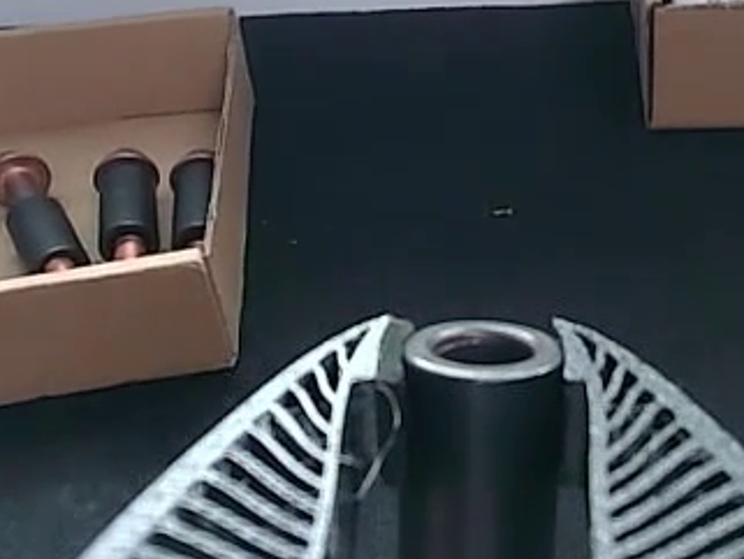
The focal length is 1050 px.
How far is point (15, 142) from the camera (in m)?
0.414
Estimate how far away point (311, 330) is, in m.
0.325
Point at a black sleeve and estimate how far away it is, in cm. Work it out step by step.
Position in the image: (480, 495)
Endpoints: (399, 489), (557, 498)
Apparent span = sqrt((557 - 399)**2 + (498 - 489)**2) = 158 px
Real span ~ 1.9 cm
Distance = focal length * real span / apparent span = 1050 * 1.9 / 158 = 12.6 cm
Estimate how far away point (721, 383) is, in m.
0.297
